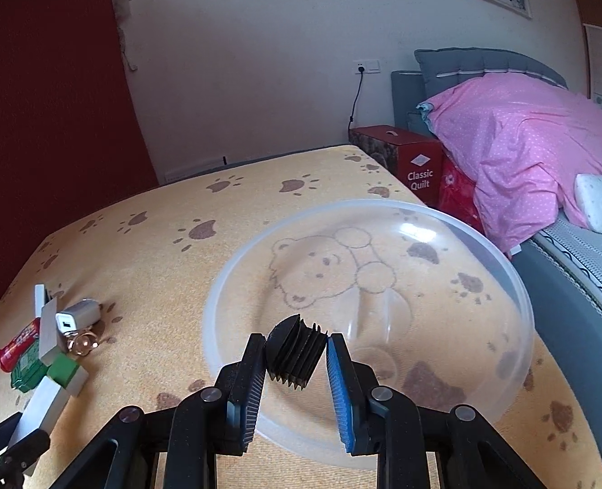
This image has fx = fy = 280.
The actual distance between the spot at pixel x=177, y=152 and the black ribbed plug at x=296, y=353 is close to 170.1 cm.
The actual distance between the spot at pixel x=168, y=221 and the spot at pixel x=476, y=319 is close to 38.5 cm.
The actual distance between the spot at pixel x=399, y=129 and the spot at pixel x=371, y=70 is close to 43.1 cm.
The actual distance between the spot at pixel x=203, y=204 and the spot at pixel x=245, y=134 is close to 130.5 cm.
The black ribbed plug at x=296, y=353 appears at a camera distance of 11.2 cm.
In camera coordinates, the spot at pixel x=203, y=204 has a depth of 39.0 cm.
